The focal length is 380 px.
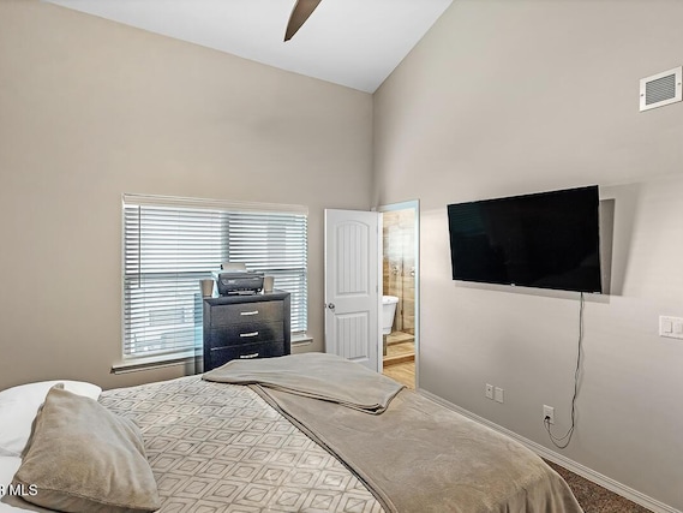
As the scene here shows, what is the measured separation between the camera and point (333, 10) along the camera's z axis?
10.6ft

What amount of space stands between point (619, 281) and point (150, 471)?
8.64ft

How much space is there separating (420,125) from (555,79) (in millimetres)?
1342

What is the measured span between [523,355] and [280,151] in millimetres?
2875

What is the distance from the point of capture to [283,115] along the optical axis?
3.85 metres

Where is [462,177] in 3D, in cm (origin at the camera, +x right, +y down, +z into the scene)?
(108, -71, 336)

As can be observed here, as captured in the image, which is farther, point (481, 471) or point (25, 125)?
point (25, 125)

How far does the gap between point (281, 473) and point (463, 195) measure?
2.75 metres

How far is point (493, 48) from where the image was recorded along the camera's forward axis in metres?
3.08

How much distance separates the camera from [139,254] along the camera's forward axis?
319 centimetres

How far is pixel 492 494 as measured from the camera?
1.26 metres

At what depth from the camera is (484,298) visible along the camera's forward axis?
125 inches

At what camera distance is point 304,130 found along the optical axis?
13.1 ft

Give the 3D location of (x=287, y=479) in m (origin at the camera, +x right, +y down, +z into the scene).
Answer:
(-0.18, 0.75, 1.27)

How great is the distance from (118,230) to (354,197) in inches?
95.0

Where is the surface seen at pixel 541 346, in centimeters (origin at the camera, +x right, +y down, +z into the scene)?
(145, 65, 274)

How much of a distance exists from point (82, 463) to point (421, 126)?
12.0 feet

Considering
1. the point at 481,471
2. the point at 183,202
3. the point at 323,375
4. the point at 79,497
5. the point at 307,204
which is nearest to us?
the point at 79,497

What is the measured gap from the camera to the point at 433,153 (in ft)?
12.0

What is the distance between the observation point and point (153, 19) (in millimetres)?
3068

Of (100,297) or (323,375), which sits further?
(100,297)

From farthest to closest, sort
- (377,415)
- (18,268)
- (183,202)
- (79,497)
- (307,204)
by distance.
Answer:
(307,204)
(183,202)
(18,268)
(377,415)
(79,497)

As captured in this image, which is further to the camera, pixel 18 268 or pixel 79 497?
pixel 18 268
